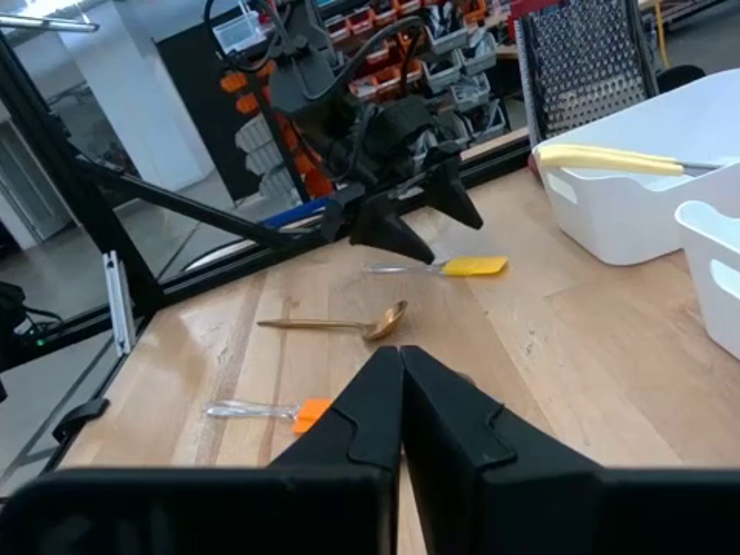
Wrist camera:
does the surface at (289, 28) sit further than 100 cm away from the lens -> No
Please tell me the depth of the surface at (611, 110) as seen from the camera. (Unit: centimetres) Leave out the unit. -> 55.3
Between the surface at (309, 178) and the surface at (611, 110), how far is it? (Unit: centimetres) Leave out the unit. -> 223.2
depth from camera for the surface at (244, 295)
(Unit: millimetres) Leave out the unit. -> 662
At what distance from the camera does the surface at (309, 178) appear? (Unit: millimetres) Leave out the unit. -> 2676
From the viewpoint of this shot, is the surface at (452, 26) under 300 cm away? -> Yes
